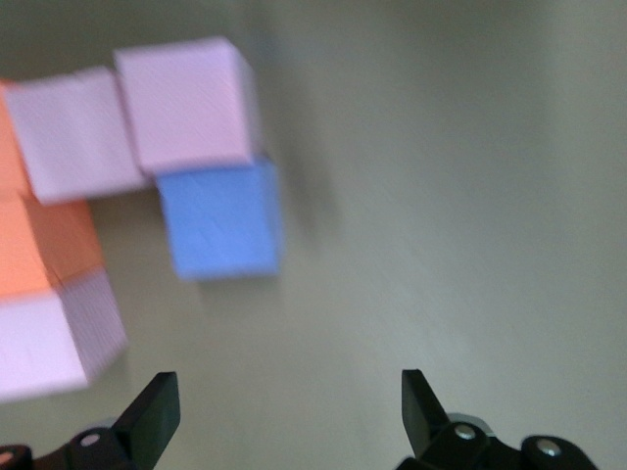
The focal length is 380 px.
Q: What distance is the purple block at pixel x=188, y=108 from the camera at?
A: Its depth is about 19.9 centimeters.
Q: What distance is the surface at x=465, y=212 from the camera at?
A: Its depth is about 27.3 centimeters.
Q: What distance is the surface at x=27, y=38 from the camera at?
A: Its depth is about 25.4 centimeters.
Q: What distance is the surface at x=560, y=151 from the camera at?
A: Its depth is about 26.3 centimeters.
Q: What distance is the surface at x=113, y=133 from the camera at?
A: Its depth is about 20.3 centimeters.
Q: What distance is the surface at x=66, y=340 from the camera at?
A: Its depth is about 22.8 centimeters.
